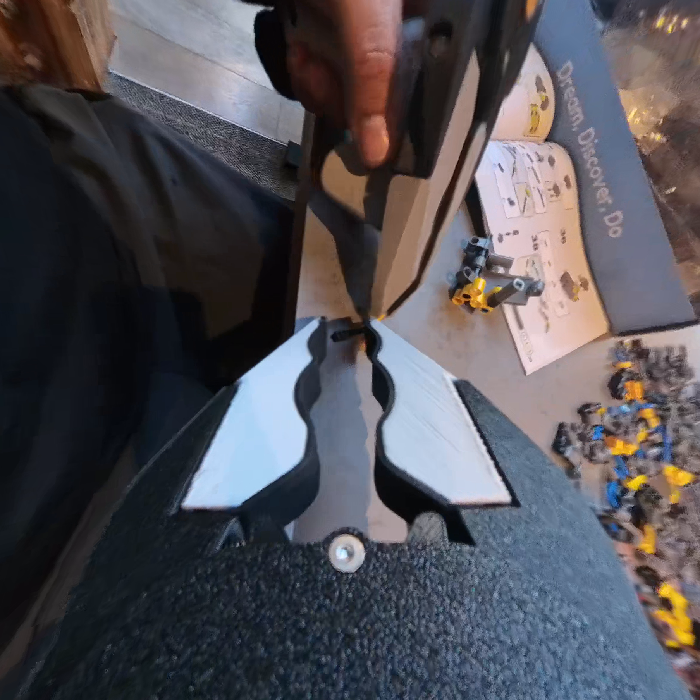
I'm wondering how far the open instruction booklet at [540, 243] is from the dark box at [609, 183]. 7.9 cm.
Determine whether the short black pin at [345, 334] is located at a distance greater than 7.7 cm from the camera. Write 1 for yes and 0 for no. 1
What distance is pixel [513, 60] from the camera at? 13.5 cm.
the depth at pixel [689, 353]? 34.6 cm.
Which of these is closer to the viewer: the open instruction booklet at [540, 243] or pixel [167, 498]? Pixel [167, 498].
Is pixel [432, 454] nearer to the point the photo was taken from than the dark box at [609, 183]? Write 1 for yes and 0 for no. 1
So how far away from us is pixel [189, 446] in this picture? 7.4 cm.
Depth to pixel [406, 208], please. 12.6 cm.
